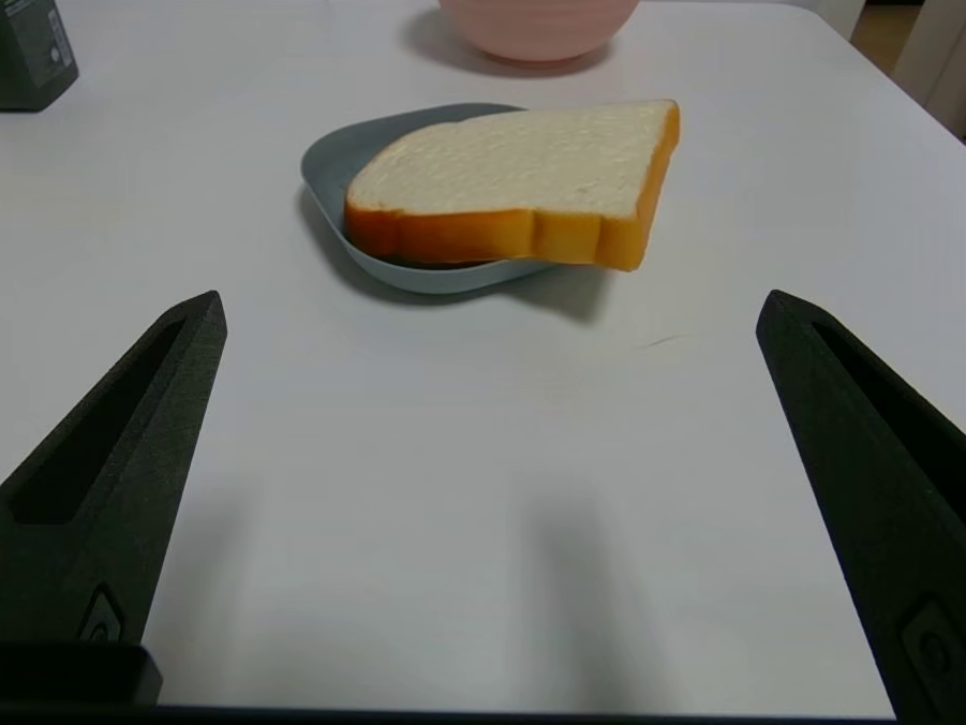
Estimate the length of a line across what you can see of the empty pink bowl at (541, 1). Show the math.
Real span ≈ 12.1 cm
Edges: (442, 8), (635, 8)
Span in the image = 635 - 442 = 193 px
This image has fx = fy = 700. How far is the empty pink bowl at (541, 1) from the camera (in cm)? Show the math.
Depth = focal length · real span / span in the image = 700 · 12.1 / 193 = 43.9 cm
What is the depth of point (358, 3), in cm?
56.9
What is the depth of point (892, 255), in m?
0.311
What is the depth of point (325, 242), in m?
0.319
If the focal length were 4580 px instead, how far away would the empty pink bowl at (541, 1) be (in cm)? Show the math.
Depth = focal length · real span / span in the image = 4580 · 12.1 / 193 = 287.1 cm
